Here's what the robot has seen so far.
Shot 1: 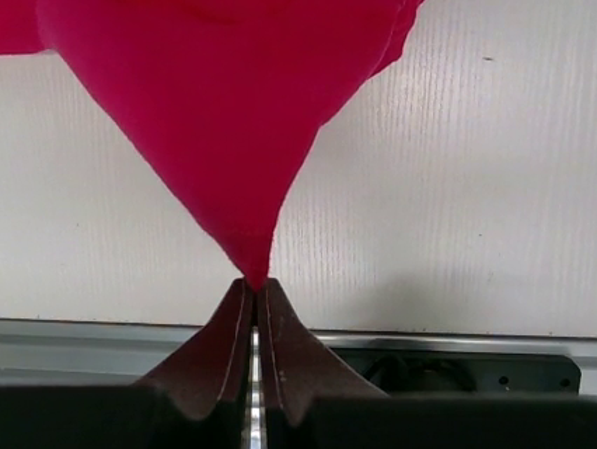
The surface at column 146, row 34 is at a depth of 28.8 centimetres.
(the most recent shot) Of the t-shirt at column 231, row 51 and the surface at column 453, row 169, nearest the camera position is the t-shirt at column 231, row 51.
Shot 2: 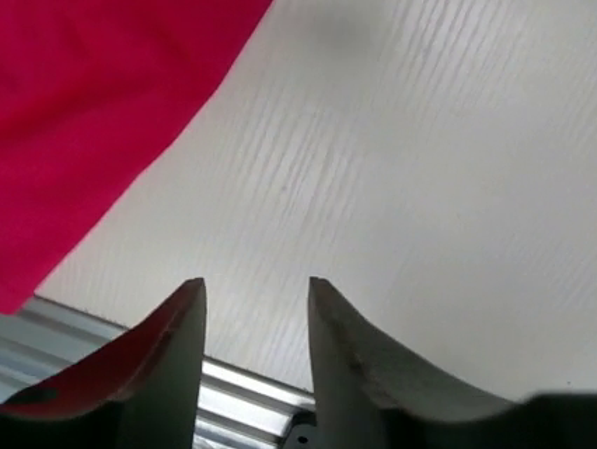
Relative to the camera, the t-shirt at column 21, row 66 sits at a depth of 25.2 centimetres.
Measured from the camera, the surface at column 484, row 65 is 24.5 centimetres away.
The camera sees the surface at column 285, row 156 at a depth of 27.1 centimetres.
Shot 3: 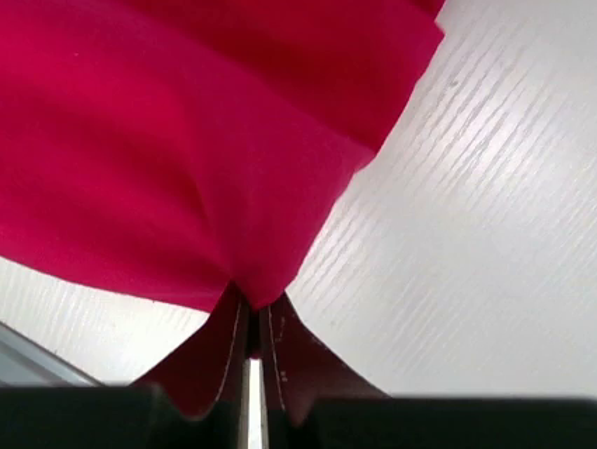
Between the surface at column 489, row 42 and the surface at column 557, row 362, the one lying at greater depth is the surface at column 557, row 362.
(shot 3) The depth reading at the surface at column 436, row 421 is 3.1 centimetres.
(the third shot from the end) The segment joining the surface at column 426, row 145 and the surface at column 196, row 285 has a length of 18.2 centimetres.
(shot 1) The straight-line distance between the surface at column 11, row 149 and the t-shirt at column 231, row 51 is 18.5 centimetres.
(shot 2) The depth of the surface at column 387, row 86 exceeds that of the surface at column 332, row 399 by 14.3 centimetres.
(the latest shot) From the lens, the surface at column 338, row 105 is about 24.6 centimetres away.
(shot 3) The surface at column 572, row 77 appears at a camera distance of 24.4 centimetres.
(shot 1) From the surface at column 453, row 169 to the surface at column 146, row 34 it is 20.3 centimetres.
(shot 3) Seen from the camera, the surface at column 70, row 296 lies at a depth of 32.0 centimetres.
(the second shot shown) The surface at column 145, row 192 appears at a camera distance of 28.6 centimetres.
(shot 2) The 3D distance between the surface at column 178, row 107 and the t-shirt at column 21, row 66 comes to 7.8 centimetres.
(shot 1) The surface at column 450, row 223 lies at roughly 36.3 centimetres from the camera.
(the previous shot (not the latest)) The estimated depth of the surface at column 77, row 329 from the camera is 33.2 centimetres.
